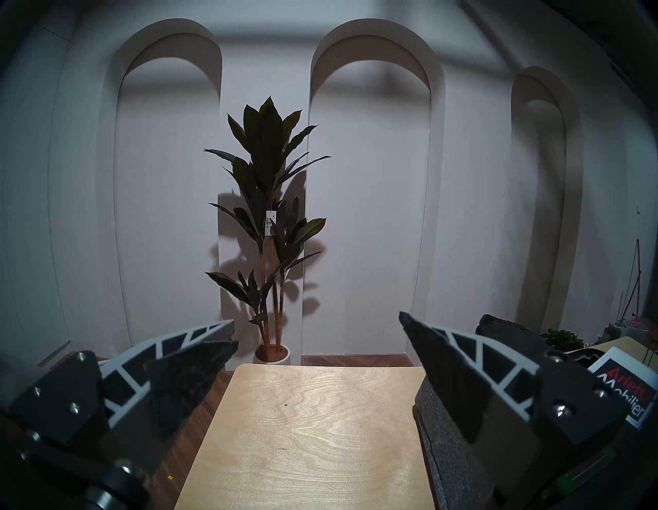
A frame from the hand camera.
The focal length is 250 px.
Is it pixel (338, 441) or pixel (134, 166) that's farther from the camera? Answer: Pixel (134, 166)
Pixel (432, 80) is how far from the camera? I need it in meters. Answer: 1.46 m
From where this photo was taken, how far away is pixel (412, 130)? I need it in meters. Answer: 1.56 m
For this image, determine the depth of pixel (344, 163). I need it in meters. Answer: 1.57 m
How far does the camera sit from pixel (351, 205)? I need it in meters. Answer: 1.63 m
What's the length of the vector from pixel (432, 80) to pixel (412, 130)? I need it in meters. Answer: 0.35 m
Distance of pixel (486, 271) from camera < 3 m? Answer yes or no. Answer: Yes
